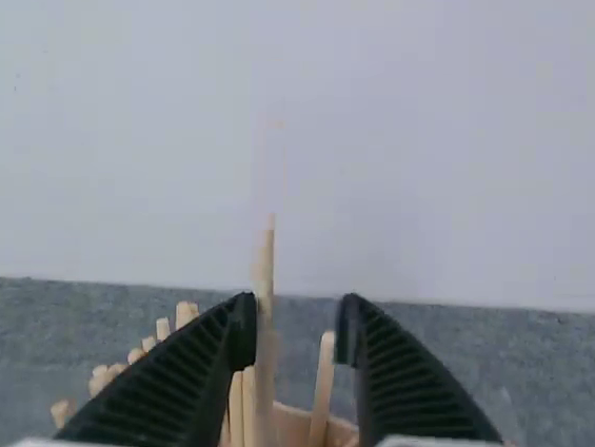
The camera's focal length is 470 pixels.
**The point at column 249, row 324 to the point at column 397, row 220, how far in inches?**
about 13.1 inches

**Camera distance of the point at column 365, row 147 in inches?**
about 15.6 inches

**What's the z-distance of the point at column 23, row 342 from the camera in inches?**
about 15.5 inches

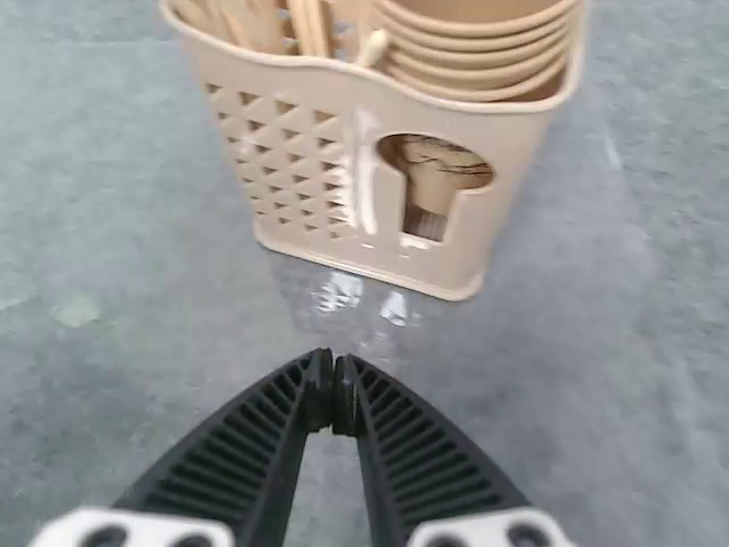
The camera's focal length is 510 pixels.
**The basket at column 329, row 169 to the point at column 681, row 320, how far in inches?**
about 8.9 inches

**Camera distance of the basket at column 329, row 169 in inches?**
about 9.1 inches

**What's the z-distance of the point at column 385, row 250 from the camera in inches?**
about 11.3 inches

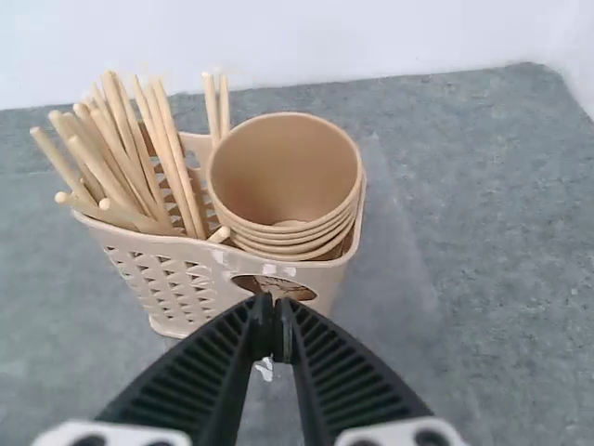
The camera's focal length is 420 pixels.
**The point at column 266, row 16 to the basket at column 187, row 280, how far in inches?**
about 13.1 inches

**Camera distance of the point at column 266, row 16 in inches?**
about 18.0 inches

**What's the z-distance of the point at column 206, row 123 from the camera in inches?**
about 18.9 inches

